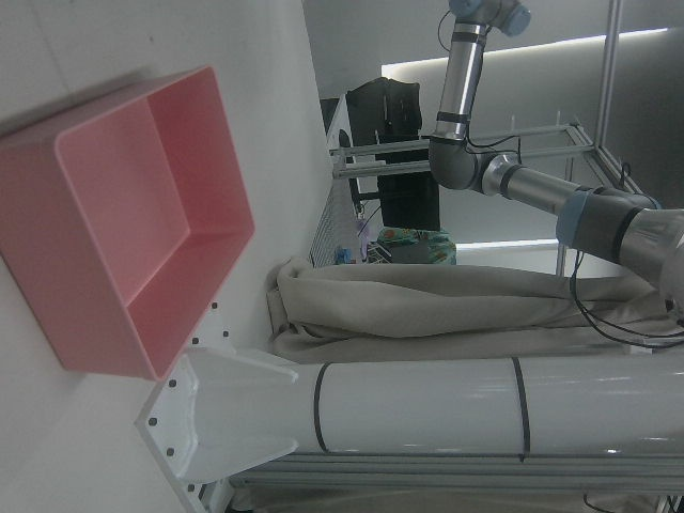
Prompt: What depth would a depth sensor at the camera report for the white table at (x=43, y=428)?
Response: Somewhere near 450 mm.

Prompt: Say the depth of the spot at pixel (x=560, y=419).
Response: 590 mm from the camera.

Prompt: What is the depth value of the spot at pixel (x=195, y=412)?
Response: Approximately 675 mm.

